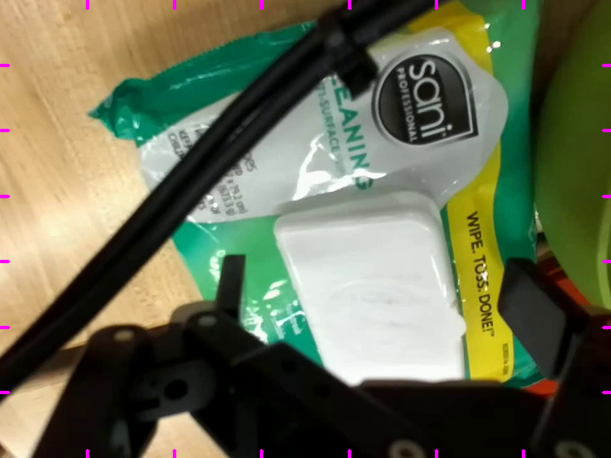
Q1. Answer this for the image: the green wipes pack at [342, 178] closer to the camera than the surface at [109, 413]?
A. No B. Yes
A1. A

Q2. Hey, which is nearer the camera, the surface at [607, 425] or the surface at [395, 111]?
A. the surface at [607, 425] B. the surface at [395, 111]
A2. A

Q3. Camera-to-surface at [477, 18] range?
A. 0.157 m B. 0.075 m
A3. A

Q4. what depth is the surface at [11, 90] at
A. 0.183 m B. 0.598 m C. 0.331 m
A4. A

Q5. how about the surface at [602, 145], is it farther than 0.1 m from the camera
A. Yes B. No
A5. A

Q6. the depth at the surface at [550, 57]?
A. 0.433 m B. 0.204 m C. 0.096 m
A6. B

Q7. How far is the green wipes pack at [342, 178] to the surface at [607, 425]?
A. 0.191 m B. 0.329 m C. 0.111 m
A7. C

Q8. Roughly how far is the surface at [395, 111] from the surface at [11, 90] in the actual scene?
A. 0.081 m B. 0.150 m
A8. B

